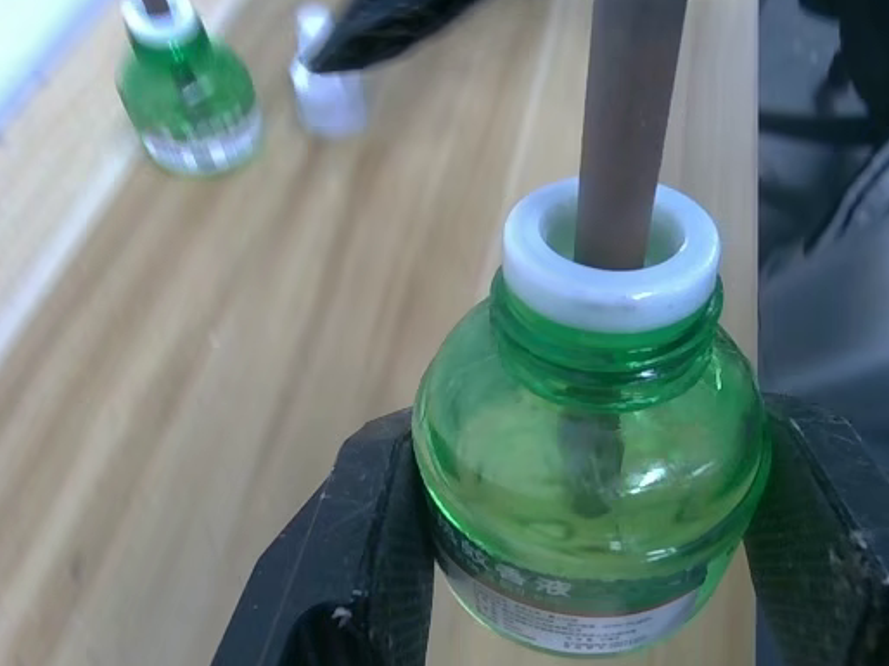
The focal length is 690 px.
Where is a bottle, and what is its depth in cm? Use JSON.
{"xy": [592, 448], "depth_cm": 6.9}
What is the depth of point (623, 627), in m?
0.077
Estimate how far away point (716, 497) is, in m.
0.073
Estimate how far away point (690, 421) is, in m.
0.072
